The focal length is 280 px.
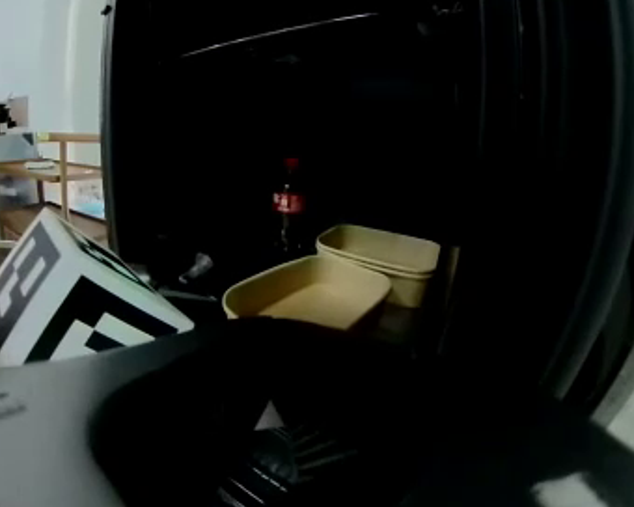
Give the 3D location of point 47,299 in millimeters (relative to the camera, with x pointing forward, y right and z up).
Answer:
(83, -102, -24)

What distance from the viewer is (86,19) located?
84.2cm

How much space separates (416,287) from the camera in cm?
34.1

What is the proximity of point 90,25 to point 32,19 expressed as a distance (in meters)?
0.34

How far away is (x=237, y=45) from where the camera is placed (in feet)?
0.59

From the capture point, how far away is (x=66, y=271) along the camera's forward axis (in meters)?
0.09

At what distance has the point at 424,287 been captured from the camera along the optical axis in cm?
34.1

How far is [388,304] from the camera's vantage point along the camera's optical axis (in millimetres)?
361

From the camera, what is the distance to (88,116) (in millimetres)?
1075

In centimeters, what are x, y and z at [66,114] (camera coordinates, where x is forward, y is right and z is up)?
(105.6, -138.9, 70.5)

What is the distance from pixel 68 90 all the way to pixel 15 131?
0.40m

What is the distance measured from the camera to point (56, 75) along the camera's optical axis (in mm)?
904

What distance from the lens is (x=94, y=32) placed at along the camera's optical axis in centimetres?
87.6

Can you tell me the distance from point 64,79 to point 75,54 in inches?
6.03

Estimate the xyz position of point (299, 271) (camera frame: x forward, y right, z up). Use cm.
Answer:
(35.7, -2.2, -2.3)

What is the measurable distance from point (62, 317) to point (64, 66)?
1807 millimetres
